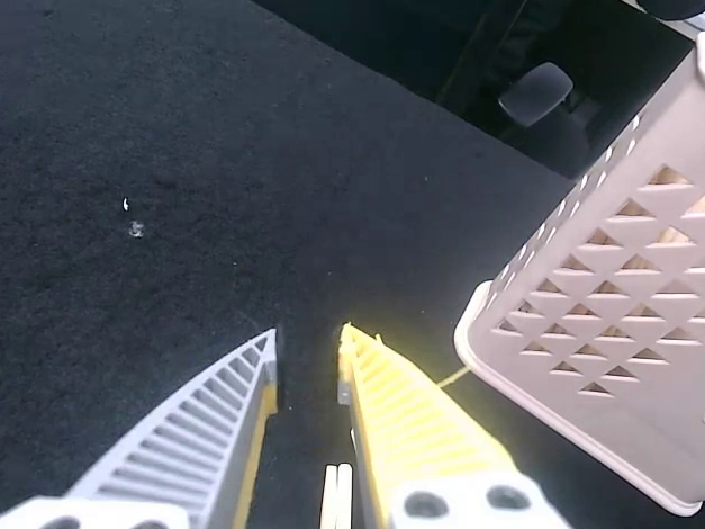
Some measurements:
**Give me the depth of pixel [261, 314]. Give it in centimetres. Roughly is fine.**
Approximately 24 cm.

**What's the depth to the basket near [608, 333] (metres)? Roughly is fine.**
Approximately 0.22 m.

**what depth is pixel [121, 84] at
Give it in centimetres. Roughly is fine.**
Approximately 30 cm.

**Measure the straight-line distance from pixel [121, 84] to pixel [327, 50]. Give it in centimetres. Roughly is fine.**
Approximately 18 cm.

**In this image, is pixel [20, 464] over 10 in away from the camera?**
No.

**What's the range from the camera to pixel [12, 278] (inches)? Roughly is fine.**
Approximately 8 in.

